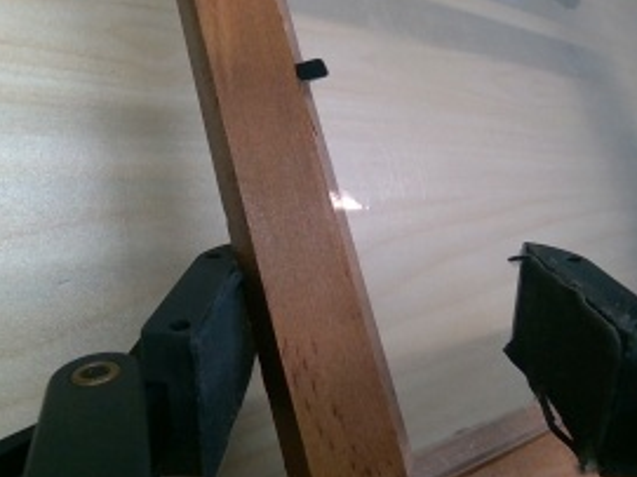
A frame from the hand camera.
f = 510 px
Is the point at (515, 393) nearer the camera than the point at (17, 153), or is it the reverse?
The point at (17, 153).
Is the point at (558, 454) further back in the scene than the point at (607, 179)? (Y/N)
N.
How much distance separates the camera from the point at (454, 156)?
About 19.2 centimetres.
